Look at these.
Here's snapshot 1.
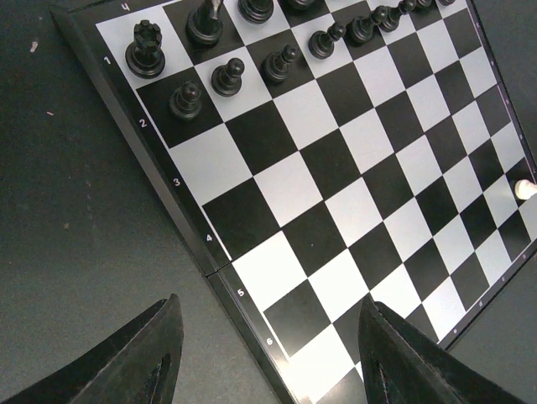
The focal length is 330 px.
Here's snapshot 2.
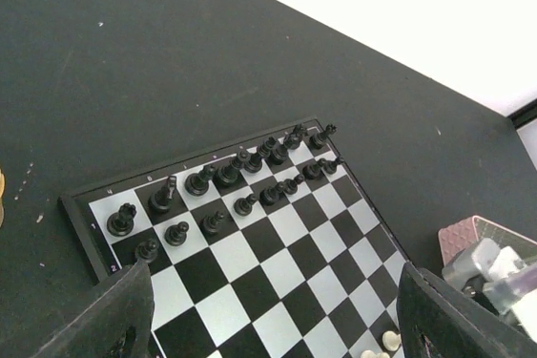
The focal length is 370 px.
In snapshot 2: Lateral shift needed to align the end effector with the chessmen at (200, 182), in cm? left: 6.2cm
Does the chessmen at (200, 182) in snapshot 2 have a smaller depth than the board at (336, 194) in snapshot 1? no
